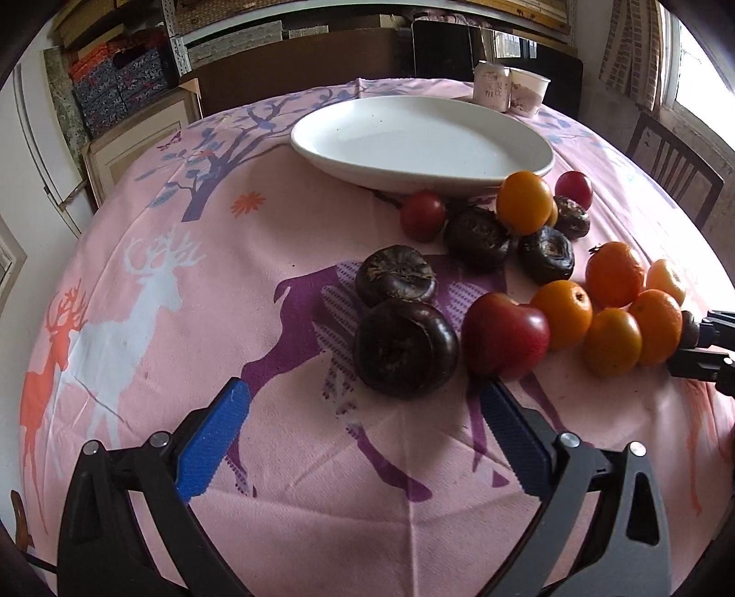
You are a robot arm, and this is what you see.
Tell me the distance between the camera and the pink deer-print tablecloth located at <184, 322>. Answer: 15.4 centimeters
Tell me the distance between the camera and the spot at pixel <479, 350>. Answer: 10.8 centimeters
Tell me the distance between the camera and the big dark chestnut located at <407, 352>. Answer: 11.0 centimeters
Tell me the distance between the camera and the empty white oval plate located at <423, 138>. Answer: 26.6 centimeters
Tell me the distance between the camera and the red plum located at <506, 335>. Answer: 10.1 centimeters
